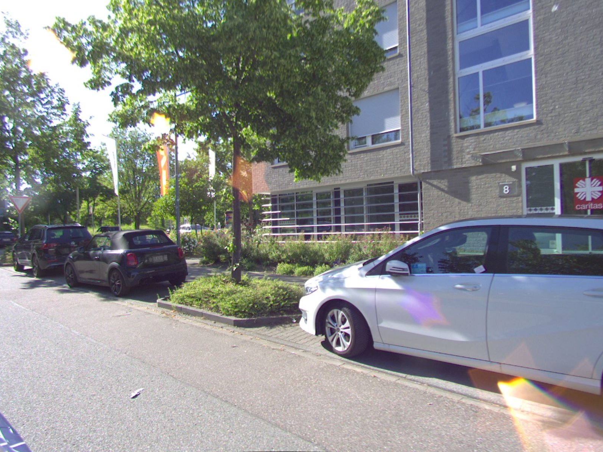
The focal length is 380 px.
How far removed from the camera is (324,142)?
545 centimetres

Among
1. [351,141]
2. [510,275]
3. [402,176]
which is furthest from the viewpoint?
[402,176]

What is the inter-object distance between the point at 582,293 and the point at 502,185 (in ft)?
28.1

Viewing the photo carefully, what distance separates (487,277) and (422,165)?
30.0 ft

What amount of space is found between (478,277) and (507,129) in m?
8.68

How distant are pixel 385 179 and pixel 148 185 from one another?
44.6 meters

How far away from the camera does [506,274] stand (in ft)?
11.2

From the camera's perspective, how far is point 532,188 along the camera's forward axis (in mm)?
10452

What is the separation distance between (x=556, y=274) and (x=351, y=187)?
11.4 meters

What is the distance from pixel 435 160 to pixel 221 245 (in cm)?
745

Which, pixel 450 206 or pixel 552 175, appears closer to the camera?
pixel 552 175

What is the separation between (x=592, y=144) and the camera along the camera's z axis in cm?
939

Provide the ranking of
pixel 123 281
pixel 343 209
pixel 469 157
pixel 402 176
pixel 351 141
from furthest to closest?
pixel 343 209
pixel 402 176
pixel 469 157
pixel 123 281
pixel 351 141

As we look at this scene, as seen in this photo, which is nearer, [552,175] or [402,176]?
[552,175]

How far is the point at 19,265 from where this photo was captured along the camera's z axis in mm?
13026

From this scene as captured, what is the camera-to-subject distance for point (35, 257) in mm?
11509

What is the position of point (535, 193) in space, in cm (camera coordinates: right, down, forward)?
(628, -85, 1039)

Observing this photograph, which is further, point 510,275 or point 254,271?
point 254,271

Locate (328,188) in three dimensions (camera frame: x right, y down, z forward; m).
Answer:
(1.05, -1.43, 15.03)

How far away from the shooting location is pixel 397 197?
13.2 metres

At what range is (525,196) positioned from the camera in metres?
10.4

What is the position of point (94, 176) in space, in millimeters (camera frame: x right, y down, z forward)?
(-23324, -5435, 41228)

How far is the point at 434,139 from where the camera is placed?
38.7ft
